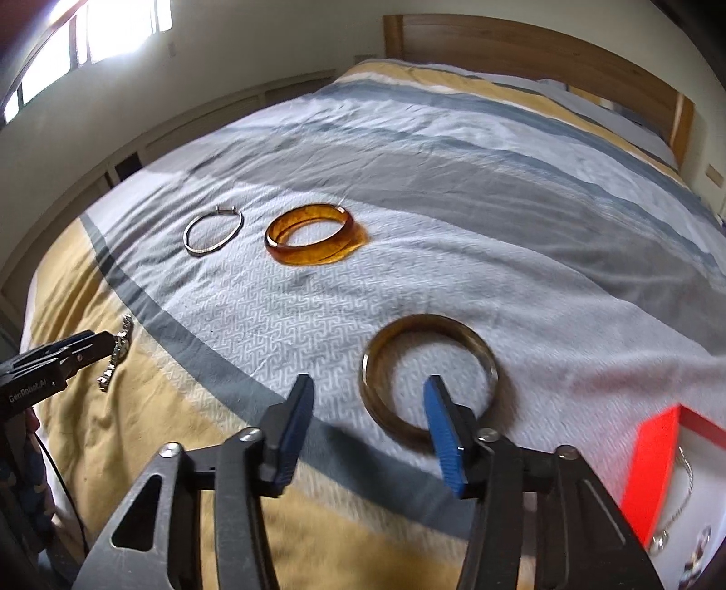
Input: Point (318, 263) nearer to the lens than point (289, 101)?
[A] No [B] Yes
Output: [B]
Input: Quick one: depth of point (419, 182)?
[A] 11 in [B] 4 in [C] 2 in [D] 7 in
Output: [A]
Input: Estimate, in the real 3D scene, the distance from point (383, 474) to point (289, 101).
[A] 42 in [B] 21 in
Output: [A]
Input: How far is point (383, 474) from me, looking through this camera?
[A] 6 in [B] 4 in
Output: [B]
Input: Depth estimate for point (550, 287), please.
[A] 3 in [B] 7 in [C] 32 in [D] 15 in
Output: [B]
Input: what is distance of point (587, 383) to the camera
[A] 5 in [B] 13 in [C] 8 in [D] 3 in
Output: [A]
